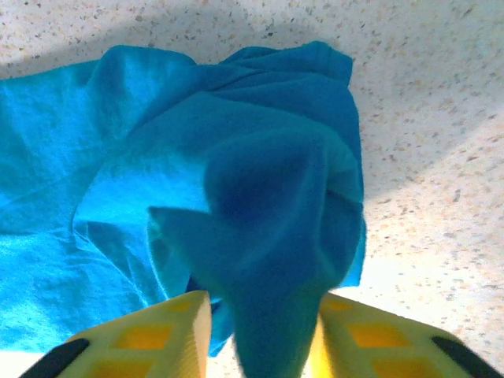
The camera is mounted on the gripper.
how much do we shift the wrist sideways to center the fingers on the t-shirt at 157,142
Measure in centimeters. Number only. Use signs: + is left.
+4.0
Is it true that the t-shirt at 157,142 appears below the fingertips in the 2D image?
no
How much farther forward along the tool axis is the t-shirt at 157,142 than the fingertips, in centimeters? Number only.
5.3
